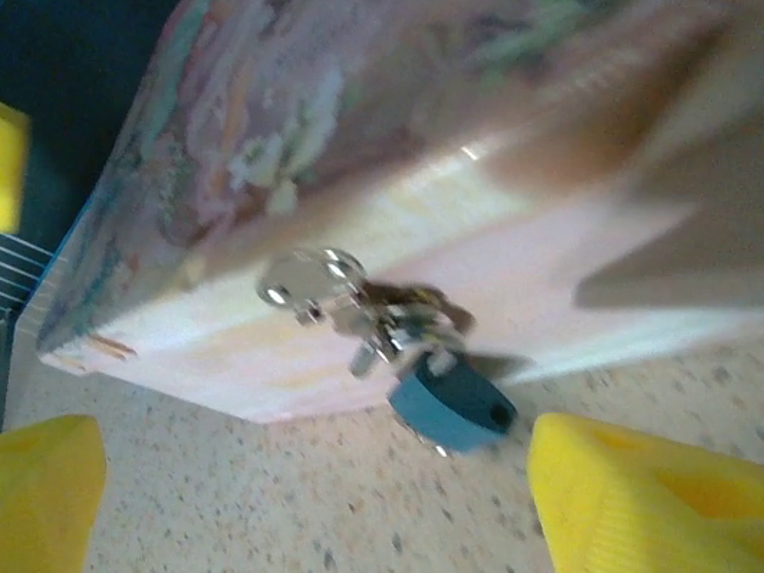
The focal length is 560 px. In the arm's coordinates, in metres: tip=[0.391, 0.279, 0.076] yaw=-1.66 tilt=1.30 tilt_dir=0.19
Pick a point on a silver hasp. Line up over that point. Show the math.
Silver hasp: at (326, 289)
Where the gripper would land: (524, 518)
Error right in the image ~ 0.011 m (measured in the arm's xy plane; from this camera angle, the point appears left of the landing spot)
Error up in the image ~ 0.023 m
Image right, in the arm's axes = (cos(yaw), sin(yaw)) = (cos(-1.66), sin(-1.66)) = (-0.089, -0.996)
Image up, in the arm's axes = (-sin(yaw), cos(yaw)) = (0.996, -0.089)
Move = error right * image right + error up * image up = 0.011 * (-0.089, -0.996) + 0.023 * (0.996, -0.089) = (0.022, -0.013) m
Target = tip + move = (0.391, 0.279) + (0.022, -0.013) = (0.413, 0.266) m
Distance to move = sqrt(0.022**2 + (-0.013)**2) = 0.026 m
Lined up already (within 0.02 m)? 0.026 >= 0.02, so no
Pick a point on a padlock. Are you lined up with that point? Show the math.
Padlock: at (455, 404)
Where the gripper would land: (524, 518)
Error right in the image ~ 0.004 m
Error up in the image ~ 0.018 m
Image right, in the arm's axes = (cos(yaw), sin(yaw)) = (cos(-1.66), sin(-1.66)) = (-0.089, -0.996)
Image up, in the arm's axes = (-sin(yaw), cos(yaw)) = (0.996, -0.089)
Move = error right * image right + error up * image up = 0.004 * (-0.089, -0.996) + 0.018 * (0.996, -0.089) = (0.018, -0.006) m
Target = tip + move = (0.391, 0.279) + (0.018, -0.006) = (0.409, 0.273) m
Distance to move = sqrt(0.018**2 + (-0.006)**2) = 0.019 m
Lined up (within 0.02 m)? 0.019 < 0.02, so yes
